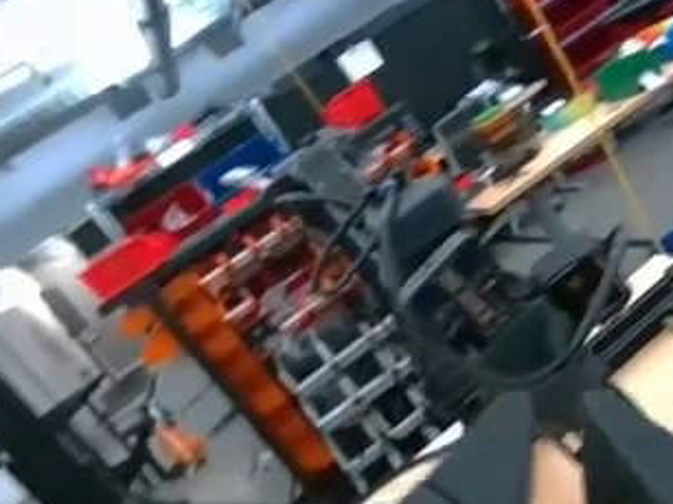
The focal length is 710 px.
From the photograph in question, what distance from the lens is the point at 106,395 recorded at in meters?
4.663

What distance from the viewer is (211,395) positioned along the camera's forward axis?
276.4cm

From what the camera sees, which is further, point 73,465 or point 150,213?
point 150,213

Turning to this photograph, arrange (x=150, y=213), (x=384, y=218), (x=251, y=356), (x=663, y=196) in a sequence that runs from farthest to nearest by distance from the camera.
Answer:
1. (x=150, y=213)
2. (x=663, y=196)
3. (x=251, y=356)
4. (x=384, y=218)

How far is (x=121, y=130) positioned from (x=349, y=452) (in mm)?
3120

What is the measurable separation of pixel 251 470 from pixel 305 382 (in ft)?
3.247

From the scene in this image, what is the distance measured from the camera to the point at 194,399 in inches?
109.50

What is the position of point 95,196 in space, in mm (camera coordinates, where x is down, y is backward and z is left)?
(-303, -4347, 1310)

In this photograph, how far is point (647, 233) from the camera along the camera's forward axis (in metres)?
3.151

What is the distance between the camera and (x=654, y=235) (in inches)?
121.76

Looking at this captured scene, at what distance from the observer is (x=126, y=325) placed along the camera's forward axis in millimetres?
2757

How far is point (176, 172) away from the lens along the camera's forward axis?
4327mm

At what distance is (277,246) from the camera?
2364 millimetres

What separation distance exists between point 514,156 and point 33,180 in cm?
322.9

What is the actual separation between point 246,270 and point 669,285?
1696 millimetres

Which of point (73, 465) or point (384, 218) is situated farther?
point (73, 465)

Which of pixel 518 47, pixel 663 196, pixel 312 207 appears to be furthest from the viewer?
pixel 518 47

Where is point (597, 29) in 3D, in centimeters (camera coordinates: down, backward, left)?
(-149.1, -457.4, -173.4)

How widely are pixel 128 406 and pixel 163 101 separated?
191.8 cm

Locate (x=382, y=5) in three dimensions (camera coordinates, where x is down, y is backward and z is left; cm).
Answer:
(-164.6, -488.5, -33.2)

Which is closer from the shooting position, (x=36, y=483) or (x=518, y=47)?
(x=36, y=483)

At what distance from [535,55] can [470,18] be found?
1.737 feet

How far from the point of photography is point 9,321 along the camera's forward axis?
4811 millimetres
